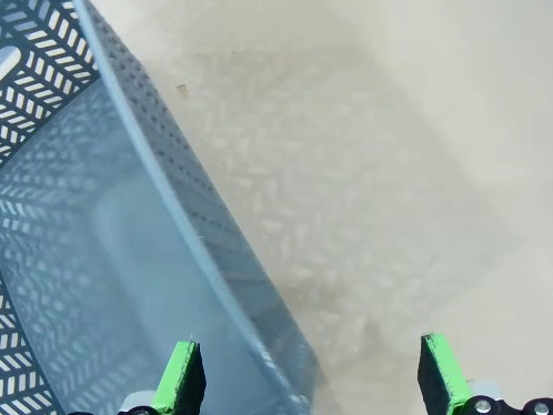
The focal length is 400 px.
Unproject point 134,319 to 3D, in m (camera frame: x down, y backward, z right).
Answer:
(0.077, -0.263, -0.100)

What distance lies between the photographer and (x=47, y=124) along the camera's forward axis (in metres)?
0.300

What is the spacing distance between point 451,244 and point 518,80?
134mm

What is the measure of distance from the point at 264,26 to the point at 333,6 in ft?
0.180

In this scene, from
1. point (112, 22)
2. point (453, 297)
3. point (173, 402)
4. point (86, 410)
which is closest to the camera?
point (173, 402)

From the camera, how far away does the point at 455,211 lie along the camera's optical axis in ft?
0.787

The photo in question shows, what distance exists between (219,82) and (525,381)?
0.301 m

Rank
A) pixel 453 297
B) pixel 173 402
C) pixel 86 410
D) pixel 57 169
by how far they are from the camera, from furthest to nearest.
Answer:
pixel 57 169 → pixel 86 410 → pixel 453 297 → pixel 173 402

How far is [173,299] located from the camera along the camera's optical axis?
26.0 centimetres

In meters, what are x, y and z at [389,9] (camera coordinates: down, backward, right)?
(-0.151, -0.270, 0.083)

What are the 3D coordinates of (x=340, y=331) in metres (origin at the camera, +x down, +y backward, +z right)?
(0.078, -0.241, 0.040)

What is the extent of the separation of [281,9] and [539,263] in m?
0.263

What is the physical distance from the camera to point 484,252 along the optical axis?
23.2 centimetres

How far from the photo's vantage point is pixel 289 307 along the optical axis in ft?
0.815

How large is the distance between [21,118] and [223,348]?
241 mm

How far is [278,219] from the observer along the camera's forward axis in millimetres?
259

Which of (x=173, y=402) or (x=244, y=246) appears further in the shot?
(x=244, y=246)

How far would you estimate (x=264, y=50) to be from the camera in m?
0.282

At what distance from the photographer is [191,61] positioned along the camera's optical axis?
0.291 metres

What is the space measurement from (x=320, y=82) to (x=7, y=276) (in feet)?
0.980

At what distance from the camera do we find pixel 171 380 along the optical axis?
107 millimetres

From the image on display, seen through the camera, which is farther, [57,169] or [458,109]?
[57,169]

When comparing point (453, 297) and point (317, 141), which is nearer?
point (453, 297)
